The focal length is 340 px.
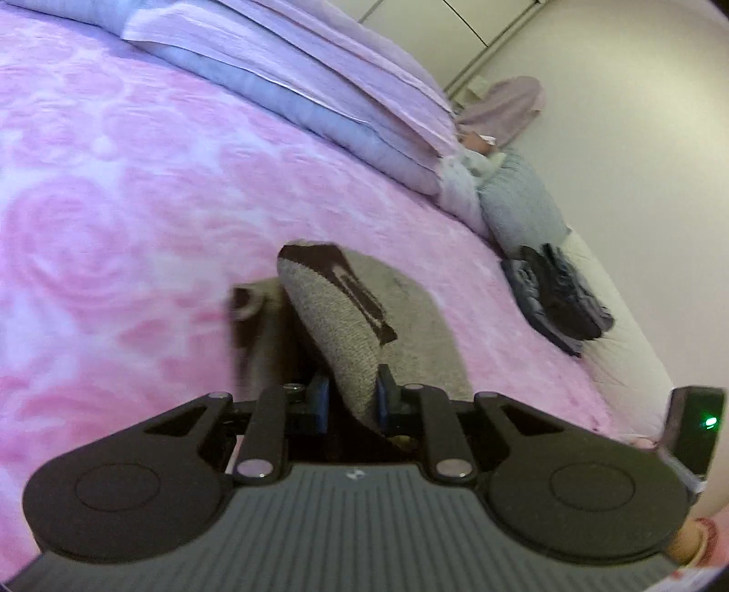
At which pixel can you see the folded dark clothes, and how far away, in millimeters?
(555, 296), 756 millimeters

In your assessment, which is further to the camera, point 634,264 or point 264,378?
point 634,264

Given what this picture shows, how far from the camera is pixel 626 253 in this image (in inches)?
39.53

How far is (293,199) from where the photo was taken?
398 mm

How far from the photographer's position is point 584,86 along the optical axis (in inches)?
48.59

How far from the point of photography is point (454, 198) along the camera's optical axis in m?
0.84

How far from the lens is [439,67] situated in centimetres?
183.2

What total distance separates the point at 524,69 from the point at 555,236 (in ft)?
4.34

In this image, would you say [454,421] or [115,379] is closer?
[454,421]

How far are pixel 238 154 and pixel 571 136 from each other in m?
1.60

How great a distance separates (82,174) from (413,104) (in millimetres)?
599

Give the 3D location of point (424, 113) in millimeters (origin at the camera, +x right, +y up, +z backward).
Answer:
(138, 360, -619)

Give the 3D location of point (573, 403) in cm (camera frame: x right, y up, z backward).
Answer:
(48.4, -25.9, -60.9)

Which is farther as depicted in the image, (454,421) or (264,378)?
(264,378)

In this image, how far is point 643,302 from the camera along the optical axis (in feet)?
3.00

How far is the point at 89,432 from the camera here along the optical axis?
0.350ft

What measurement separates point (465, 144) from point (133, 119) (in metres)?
1.63

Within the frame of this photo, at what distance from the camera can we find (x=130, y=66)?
34.3 cm
